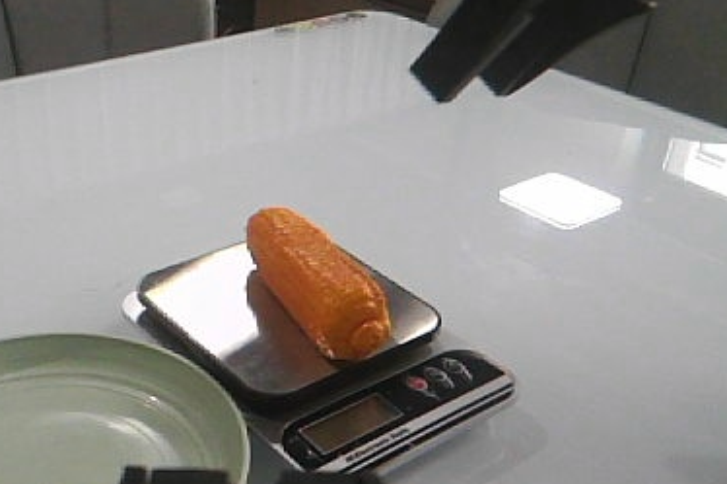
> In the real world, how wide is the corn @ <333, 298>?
4.3 cm, roughly.
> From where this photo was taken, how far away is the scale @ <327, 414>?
It's about 48.9 cm away.
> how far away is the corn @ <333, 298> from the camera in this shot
The depth is 48.7 cm.
